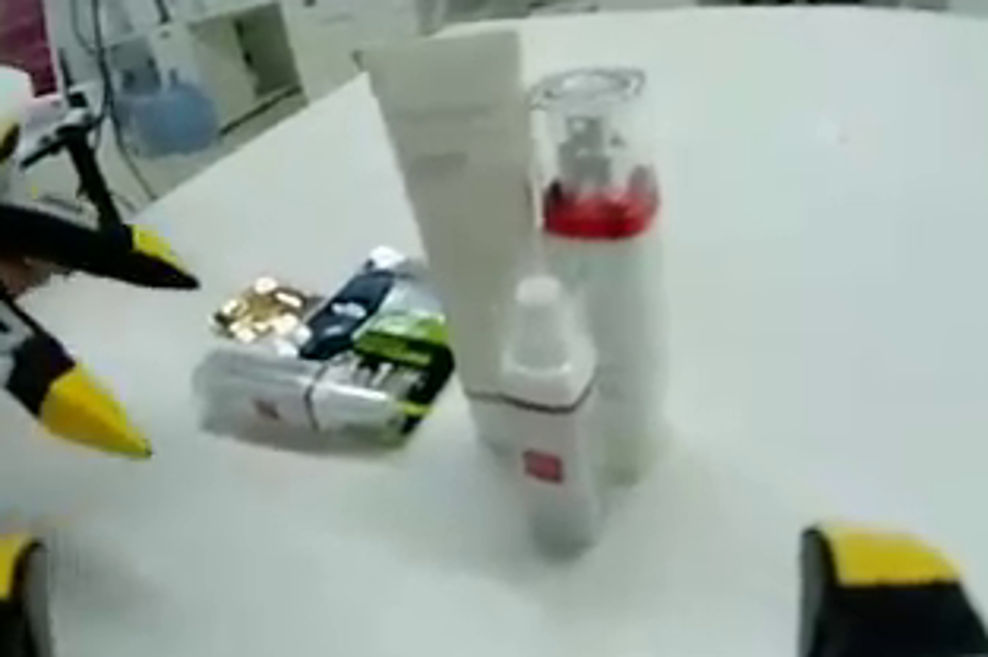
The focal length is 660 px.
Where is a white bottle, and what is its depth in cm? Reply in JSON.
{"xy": [550, 361], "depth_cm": 19.8}
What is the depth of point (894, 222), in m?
0.36
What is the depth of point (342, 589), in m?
0.25
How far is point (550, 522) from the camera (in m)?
0.23
